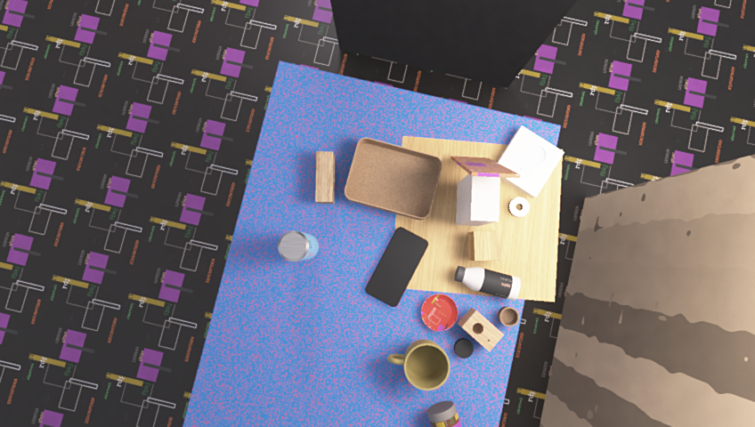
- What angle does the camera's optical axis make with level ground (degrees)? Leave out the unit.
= 85
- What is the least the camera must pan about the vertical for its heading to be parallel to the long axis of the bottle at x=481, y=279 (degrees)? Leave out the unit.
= 74
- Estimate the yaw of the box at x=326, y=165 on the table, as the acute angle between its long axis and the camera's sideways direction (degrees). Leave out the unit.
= 89
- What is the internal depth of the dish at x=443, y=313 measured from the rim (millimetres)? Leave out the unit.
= 9
